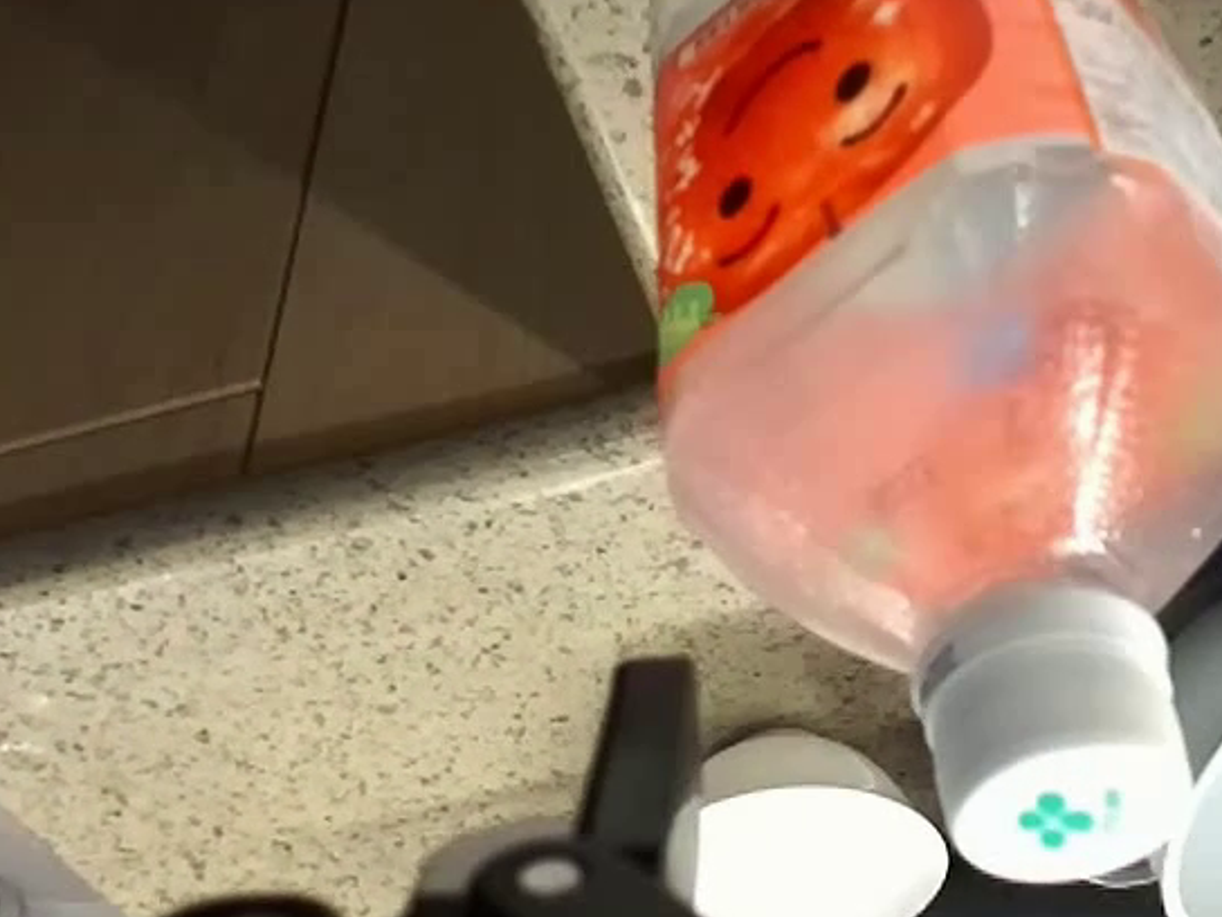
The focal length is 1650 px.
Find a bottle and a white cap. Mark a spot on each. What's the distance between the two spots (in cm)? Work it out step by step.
Bottle: at (982, 342), depth ≈ 21.0 cm
White cap: at (1043, 673), depth ≈ 19.6 cm
Offset across the image ≈ 4.2 cm
Depth offset = 21.0 - 19.6 = 1.4 cm
Distance = sqrt(offset across the image^2 + depth offset^2) = sqrt(4.2^2 + 1.4^2) = 4.4 cm
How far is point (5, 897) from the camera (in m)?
1.001
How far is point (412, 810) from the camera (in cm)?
70.4
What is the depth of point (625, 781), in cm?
13.1
